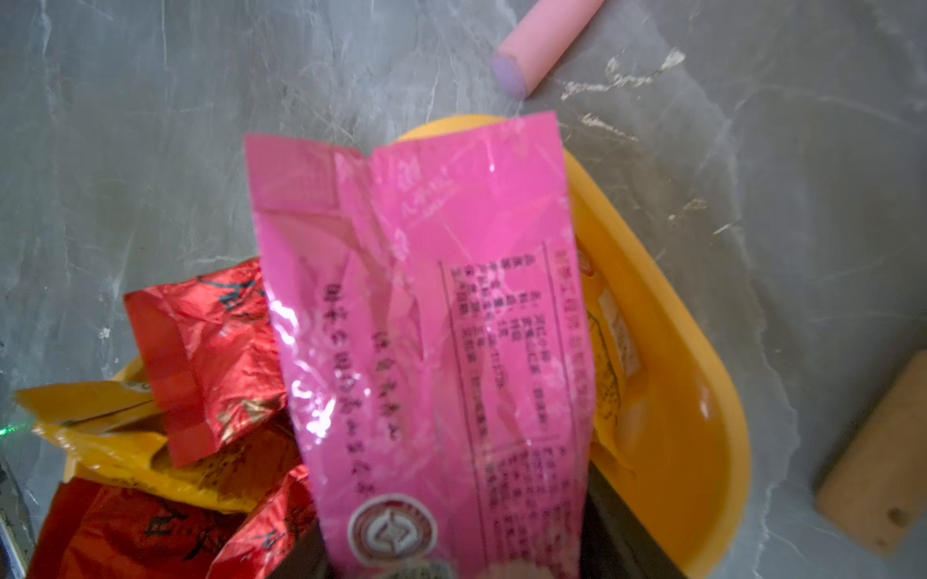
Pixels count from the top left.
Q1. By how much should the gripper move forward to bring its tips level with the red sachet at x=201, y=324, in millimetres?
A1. 24 millimetres

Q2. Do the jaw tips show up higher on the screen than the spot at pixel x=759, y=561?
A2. yes

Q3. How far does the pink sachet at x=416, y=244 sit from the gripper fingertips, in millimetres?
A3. 70 millimetres

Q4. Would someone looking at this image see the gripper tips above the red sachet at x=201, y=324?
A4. no

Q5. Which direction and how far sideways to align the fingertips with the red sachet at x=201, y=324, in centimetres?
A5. 8.6 centimetres to the left

